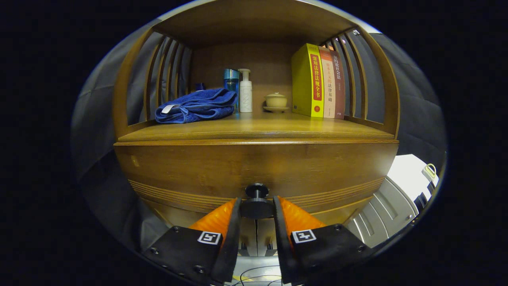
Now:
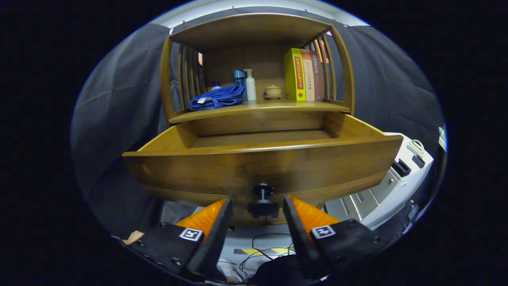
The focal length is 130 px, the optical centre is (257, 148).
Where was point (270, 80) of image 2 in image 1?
[273, 86]
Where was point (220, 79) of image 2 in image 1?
[208, 82]
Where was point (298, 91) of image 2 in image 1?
[314, 103]
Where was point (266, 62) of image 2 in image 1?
[269, 62]
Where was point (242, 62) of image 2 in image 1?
[238, 61]
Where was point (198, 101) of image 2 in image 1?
[163, 109]
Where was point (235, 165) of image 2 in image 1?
moved
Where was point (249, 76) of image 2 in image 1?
[245, 78]
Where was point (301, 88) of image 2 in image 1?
[319, 99]
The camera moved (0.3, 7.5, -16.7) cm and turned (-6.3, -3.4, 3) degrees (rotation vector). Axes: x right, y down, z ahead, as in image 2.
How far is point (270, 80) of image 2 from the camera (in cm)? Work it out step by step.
Match in image 1: (273, 86)
Lens distortion: too large to triangulate
Depth ~ 56.4 cm
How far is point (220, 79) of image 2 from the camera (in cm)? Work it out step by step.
Match in image 1: (208, 82)
Lens distortion: too large to triangulate
Depth ~ 56.9 cm
